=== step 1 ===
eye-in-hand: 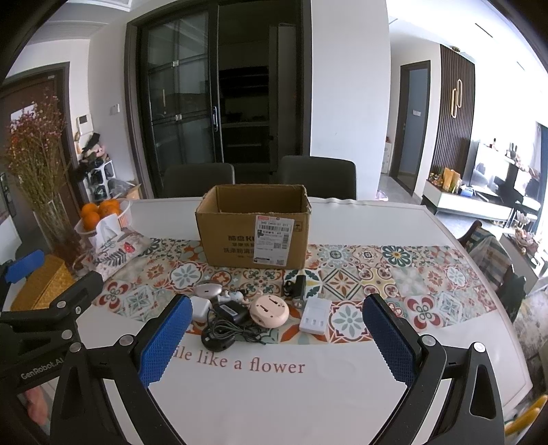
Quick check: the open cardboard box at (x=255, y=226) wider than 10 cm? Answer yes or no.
yes
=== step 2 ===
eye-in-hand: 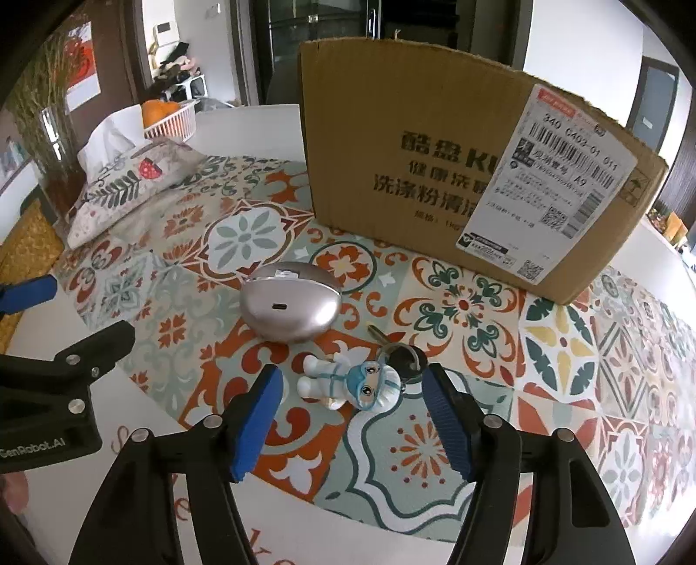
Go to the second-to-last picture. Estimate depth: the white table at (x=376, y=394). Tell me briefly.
Roughly 24.1 cm from the viewpoint.
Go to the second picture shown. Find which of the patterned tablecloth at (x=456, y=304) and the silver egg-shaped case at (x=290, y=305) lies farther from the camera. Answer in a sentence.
I think the patterned tablecloth.
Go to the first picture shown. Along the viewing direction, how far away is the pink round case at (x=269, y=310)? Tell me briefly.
Around 35.5 cm.
